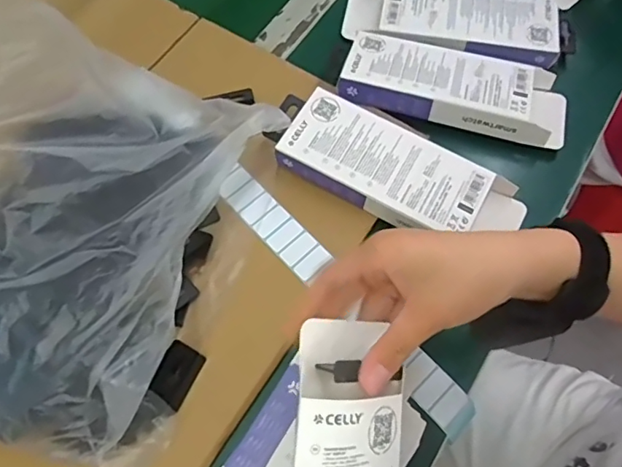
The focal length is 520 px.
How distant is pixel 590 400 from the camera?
20.76 inches

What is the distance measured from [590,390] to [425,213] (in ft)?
1.03

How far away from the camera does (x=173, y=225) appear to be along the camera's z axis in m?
0.35

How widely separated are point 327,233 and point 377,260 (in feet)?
0.46

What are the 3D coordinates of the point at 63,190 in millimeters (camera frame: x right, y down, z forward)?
(-164, -29, 363)

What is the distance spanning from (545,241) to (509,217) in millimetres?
149

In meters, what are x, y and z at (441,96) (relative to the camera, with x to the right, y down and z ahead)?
(0.116, -0.121, 0.448)

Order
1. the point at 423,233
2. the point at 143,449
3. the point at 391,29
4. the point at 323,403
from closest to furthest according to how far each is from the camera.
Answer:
the point at 323,403
the point at 423,233
the point at 143,449
the point at 391,29

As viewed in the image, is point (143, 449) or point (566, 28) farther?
point (566, 28)

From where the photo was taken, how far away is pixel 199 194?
0.36m

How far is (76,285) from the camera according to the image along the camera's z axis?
350 mm

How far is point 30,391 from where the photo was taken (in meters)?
0.34

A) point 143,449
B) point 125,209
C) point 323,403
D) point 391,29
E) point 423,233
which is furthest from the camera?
point 391,29

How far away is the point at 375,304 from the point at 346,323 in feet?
0.10

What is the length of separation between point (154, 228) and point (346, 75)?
0.722ft

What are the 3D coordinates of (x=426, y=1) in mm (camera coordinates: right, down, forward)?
(116, -230, 503)

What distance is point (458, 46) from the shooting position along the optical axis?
485mm

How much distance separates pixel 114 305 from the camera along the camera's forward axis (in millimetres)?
340

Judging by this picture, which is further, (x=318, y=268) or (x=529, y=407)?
(x=529, y=407)

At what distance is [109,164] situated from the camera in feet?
1.25

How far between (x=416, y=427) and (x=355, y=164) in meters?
0.21

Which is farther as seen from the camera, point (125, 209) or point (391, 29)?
point (391, 29)

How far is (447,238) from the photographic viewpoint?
0.945ft
